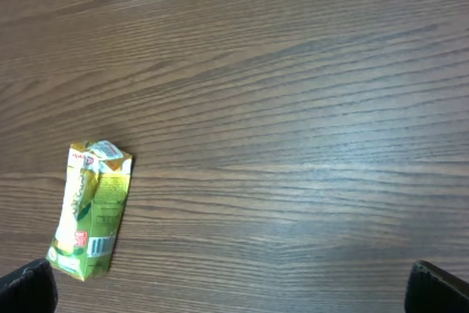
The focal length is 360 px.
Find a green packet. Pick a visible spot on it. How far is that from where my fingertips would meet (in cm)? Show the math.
Where the fingertips would meet: at (228, 280), depth ≈ 9.5 cm
Green packet: at (97, 164), depth ≈ 36.4 cm
Forward = object depth − fingertip depth = 36.4 − 9.5 = 26.9 cm
Right of the fingertips ≈ -13.3 cm
Down from the fingertips ≈ -1.8 cm
Straight-line distance = √(forward² + right² + down²) = √(26.9² + (-13.3)² + (-1.8)²) = 30.1 cm
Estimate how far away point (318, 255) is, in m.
0.322
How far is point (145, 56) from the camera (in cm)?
40.9
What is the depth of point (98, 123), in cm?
41.7
